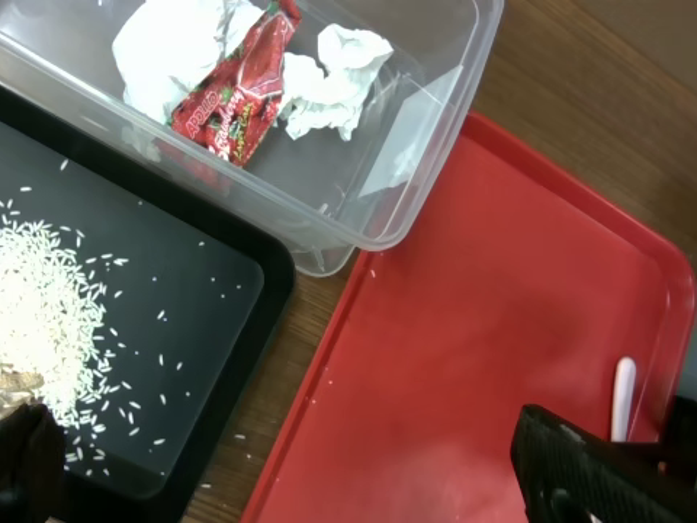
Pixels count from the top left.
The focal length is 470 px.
To line the gripper up with the red candy wrapper at (x=224, y=116), it should move 4.1 centimeters left and 2.4 centimeters up.
Along the gripper's pointing direction, the black tray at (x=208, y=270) lies ahead of the fingertips by 20.4 centimeters.
The approach depth from the fingertips to the red candy wrapper at (x=224, y=116) is about 23.7 centimeters.
The arm's lateral step to align the jaws with the black tray is 5.2 centimeters left.
